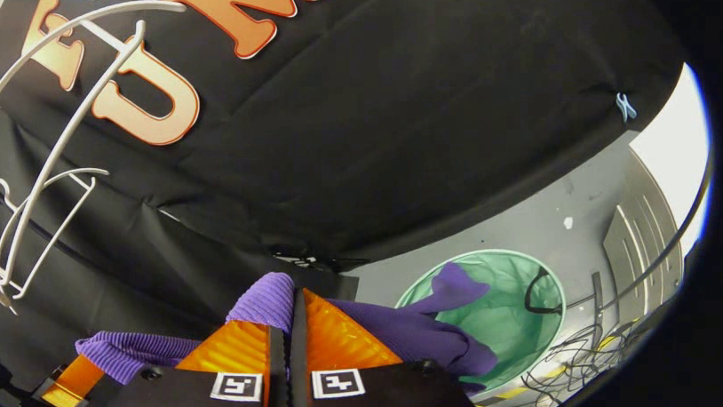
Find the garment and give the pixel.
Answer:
[421,334]

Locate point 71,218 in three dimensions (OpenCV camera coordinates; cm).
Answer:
(-100.8, 10.6, 61.8)

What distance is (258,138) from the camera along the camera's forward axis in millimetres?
744

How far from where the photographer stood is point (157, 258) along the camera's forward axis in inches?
33.63

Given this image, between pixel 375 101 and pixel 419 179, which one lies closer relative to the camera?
pixel 375 101

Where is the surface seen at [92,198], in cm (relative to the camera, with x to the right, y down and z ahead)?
(-94.8, 1.5, 68.3)

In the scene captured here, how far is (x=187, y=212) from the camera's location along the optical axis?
0.92 metres

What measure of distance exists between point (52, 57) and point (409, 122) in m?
1.13

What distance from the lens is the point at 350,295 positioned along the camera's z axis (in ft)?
4.67

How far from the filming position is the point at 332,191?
0.96m

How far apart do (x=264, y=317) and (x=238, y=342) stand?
0.02 meters

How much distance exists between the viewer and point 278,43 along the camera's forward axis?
1.813 ft

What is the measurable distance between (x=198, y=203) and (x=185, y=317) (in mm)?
609

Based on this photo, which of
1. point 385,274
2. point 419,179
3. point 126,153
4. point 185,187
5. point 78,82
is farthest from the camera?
point 385,274

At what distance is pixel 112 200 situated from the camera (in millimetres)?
738

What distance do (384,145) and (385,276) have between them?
86.3 cm

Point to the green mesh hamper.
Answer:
(511,290)

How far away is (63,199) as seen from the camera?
586mm

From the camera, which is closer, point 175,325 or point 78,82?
point 78,82

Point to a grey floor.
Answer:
(563, 202)
